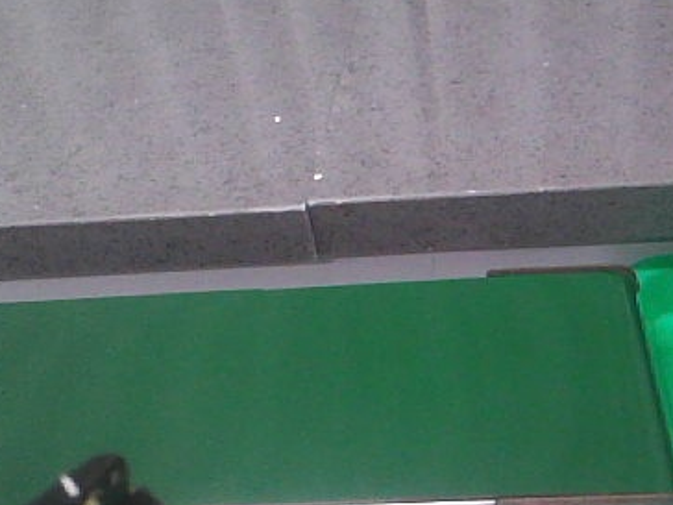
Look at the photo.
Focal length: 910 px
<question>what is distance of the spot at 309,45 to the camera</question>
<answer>72.9 centimeters</answer>
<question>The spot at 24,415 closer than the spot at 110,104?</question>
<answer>yes</answer>
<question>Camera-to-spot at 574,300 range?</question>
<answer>46.4 centimeters</answer>
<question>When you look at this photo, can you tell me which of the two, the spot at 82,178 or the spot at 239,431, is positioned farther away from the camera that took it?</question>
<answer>the spot at 82,178</answer>
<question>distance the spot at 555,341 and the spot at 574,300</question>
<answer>3.2 centimeters</answer>
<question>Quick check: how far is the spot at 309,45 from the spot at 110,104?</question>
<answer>16.0 centimeters</answer>
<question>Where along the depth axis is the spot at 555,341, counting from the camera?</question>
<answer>44.4 centimeters</answer>
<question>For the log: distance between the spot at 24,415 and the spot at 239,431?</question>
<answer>11.0 centimeters</answer>
